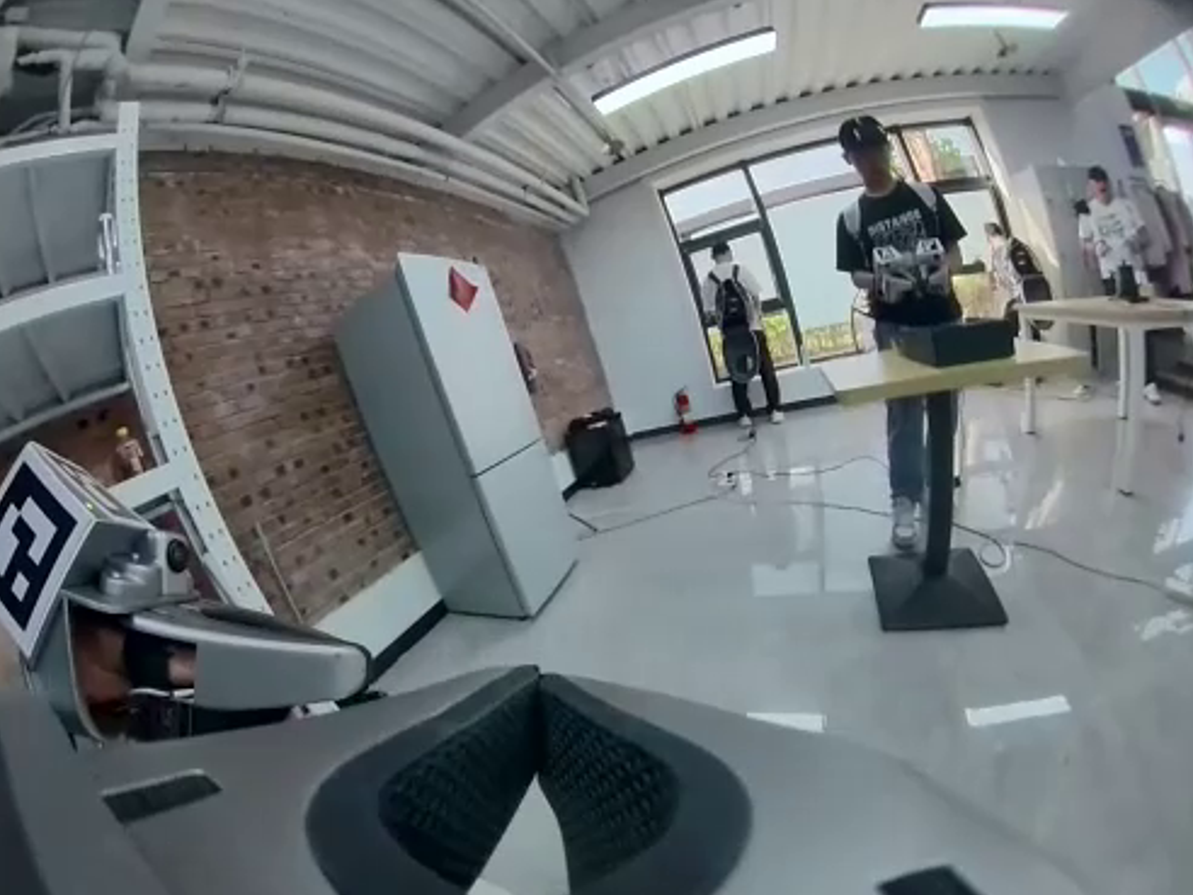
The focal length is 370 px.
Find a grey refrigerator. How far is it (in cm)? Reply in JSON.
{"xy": [454, 459], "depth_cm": 132.1}
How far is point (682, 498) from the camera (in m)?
2.011
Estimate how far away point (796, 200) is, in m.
2.479
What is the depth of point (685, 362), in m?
3.395
